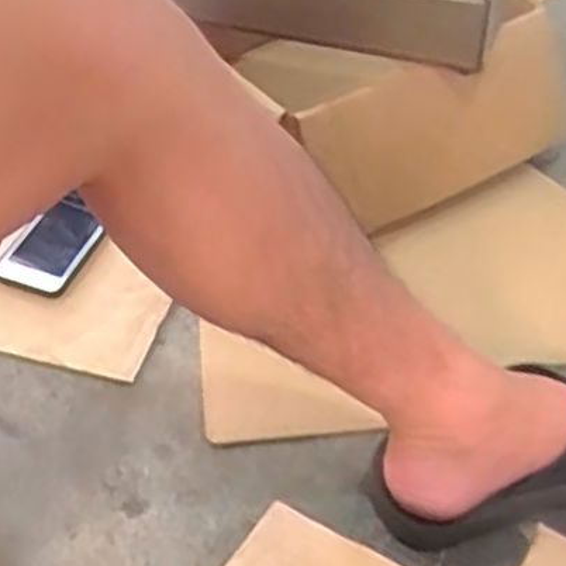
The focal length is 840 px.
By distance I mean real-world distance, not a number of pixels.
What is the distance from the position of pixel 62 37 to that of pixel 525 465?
426 millimetres

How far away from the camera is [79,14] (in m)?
0.37

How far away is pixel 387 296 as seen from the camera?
52.2 cm

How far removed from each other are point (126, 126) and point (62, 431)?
391mm

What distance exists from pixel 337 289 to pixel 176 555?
268 mm

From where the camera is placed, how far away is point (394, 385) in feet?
1.79

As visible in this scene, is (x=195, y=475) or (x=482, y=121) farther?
(x=482, y=121)

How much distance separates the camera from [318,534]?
52.1 centimetres

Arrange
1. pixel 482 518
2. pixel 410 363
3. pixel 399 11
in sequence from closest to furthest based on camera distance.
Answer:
pixel 410 363 → pixel 482 518 → pixel 399 11

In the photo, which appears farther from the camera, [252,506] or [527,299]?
[527,299]

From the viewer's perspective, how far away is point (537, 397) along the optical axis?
604 mm

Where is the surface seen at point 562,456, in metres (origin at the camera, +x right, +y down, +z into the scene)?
(0.197, 0.122, 0.622)

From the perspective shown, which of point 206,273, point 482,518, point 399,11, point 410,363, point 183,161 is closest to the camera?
point 183,161

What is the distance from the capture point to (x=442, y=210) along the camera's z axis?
0.84 m

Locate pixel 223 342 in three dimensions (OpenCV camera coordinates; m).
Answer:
(-0.053, 0.052, 0.746)

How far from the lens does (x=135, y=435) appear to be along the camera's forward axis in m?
0.70

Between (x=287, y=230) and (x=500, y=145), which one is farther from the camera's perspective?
(x=500, y=145)

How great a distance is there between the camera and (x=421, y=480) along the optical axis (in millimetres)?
601

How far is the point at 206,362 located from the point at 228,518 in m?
0.14

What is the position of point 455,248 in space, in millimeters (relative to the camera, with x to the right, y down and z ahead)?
(167, -34, 825)

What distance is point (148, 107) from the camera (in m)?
0.40

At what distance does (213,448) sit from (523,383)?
251 millimetres

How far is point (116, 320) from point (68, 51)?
42.0 cm
